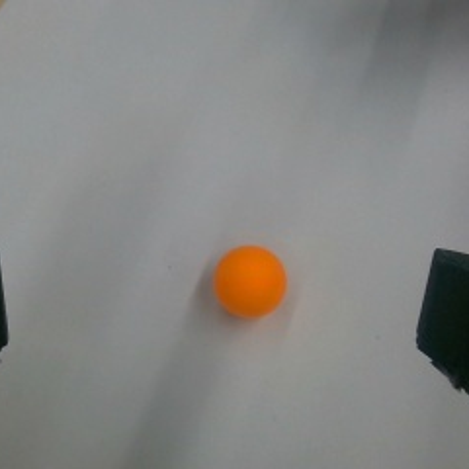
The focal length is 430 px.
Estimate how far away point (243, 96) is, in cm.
32.1
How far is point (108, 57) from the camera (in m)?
0.35
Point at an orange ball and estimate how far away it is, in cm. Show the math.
Location: (251, 274)
Edge pixels: (213, 282), (286, 282)
Size in pixels = 286 - 213 = 73 px
True size: about 3.9 cm
Distance = focal length * true size / size in pixels = 430 * 3.9 / 73 = 23.0 cm
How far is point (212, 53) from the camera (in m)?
0.34
